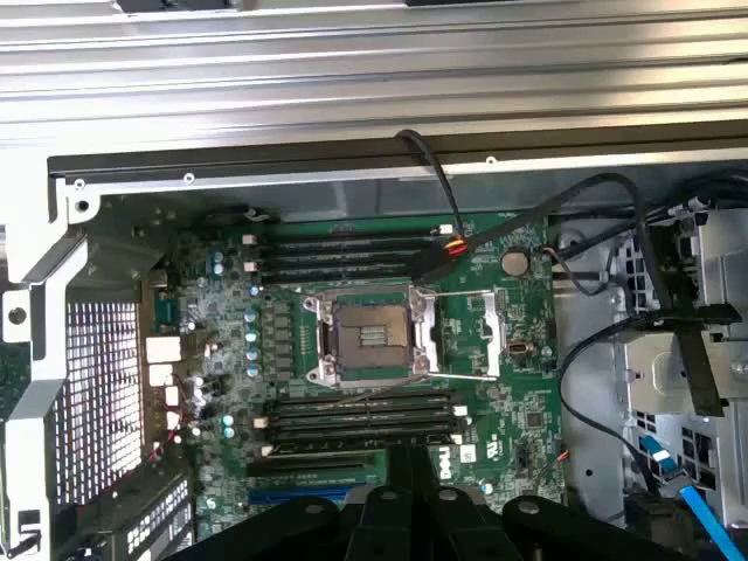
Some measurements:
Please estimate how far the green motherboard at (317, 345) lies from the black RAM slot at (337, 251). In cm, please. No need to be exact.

Just about 7 cm.

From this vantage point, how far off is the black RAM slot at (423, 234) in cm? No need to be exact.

35 cm, roughly.

